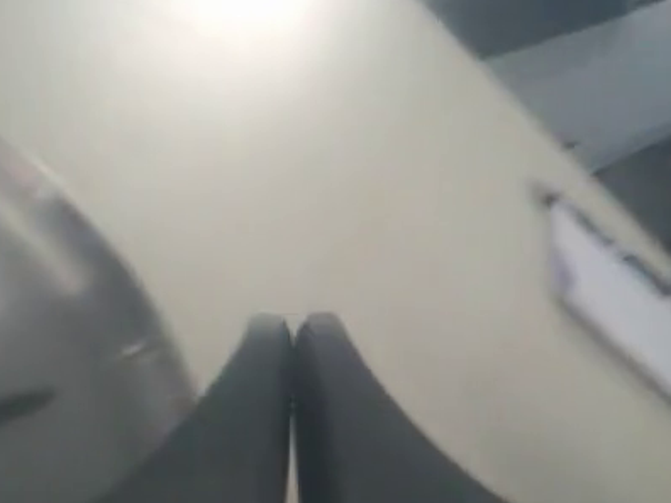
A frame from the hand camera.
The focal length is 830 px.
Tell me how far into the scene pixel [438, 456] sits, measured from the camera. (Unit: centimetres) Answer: Approximately 8.0 cm.
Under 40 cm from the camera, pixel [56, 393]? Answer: Yep.
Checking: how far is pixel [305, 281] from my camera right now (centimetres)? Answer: Approximately 39.5 cm.
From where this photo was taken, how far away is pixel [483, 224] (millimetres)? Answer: Approximately 549 mm.
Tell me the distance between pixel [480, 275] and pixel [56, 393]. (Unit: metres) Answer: Approximately 0.295 m.
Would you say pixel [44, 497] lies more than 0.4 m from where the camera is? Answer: Nope.
